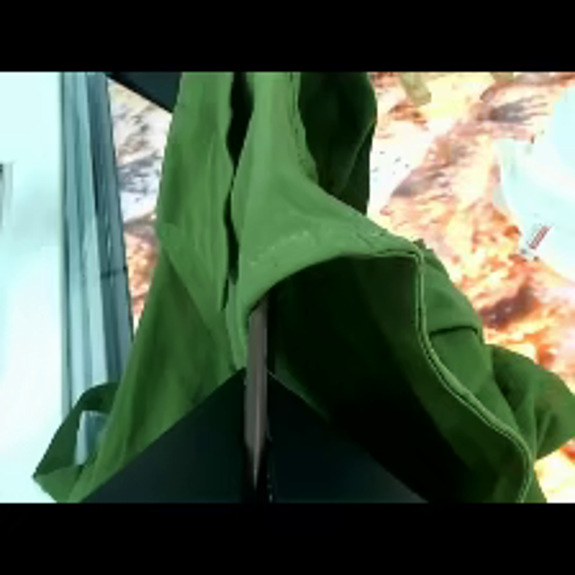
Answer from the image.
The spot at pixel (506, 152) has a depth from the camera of 641 mm.
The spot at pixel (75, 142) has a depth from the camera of 830 mm.
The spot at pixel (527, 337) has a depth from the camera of 507 mm.
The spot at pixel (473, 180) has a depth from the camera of 628 mm.
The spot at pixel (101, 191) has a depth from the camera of 752 mm.
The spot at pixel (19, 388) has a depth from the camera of 587 mm.
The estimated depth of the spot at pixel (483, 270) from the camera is 557 mm.
